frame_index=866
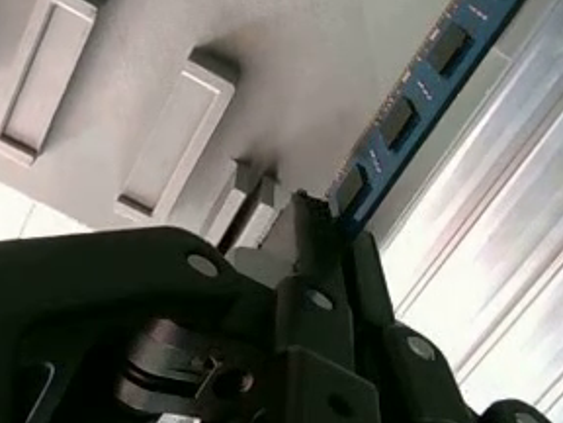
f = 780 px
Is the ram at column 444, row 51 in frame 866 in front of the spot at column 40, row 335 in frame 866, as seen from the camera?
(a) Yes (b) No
b

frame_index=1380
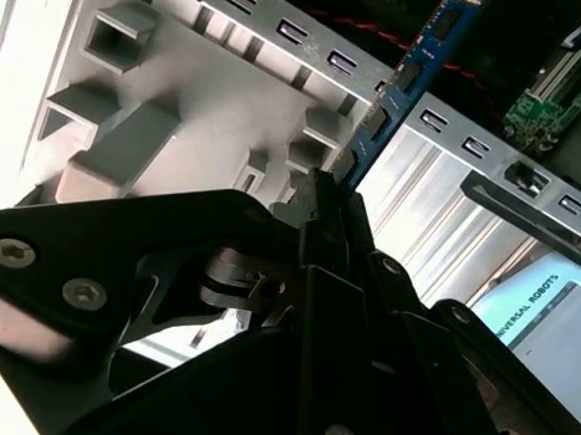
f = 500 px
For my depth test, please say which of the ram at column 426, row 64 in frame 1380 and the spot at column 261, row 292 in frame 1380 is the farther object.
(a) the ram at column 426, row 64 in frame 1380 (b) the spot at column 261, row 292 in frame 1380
a

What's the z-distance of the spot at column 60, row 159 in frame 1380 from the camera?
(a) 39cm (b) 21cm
a

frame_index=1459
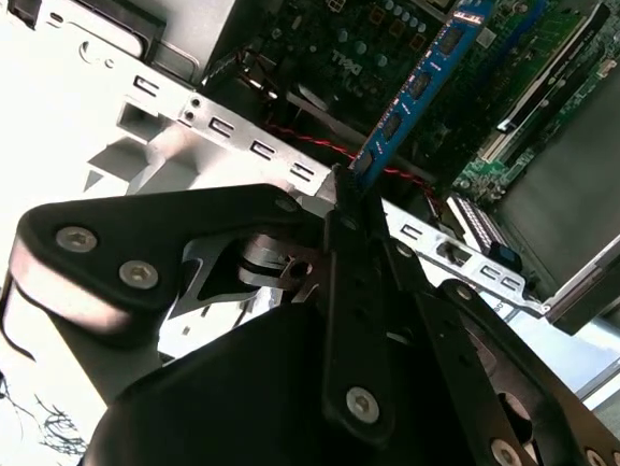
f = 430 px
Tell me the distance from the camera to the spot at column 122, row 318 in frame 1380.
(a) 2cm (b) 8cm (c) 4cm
b

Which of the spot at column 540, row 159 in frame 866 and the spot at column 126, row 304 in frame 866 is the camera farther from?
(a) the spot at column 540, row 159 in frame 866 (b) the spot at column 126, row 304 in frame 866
a

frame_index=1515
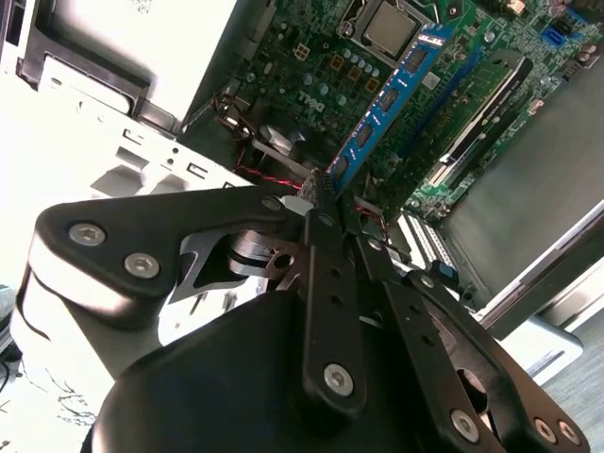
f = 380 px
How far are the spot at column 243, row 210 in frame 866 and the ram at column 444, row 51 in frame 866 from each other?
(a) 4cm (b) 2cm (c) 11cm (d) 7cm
c

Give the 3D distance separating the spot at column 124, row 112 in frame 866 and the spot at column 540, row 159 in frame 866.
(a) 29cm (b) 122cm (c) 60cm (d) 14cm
d

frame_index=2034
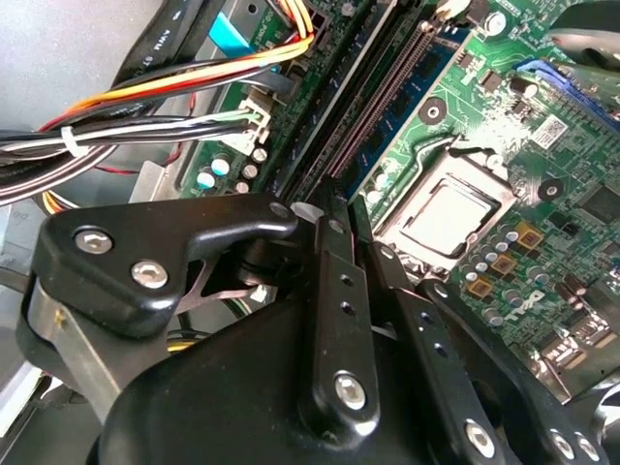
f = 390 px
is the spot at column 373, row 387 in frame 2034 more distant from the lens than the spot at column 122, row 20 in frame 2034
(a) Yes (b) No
b

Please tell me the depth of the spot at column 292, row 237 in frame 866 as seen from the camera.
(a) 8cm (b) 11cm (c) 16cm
c

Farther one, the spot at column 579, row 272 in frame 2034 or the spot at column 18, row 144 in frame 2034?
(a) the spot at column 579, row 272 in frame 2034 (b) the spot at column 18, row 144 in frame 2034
a

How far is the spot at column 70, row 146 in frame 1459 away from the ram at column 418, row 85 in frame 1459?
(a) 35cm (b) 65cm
a

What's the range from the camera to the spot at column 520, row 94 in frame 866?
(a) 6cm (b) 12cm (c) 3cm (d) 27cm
d

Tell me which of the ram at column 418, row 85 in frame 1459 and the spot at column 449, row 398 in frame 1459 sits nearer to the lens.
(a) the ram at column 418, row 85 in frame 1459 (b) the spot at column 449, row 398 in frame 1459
b

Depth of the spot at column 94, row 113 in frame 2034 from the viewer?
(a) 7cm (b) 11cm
b

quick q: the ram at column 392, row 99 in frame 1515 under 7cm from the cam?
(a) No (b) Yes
a

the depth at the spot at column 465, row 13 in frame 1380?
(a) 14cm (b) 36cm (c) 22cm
a

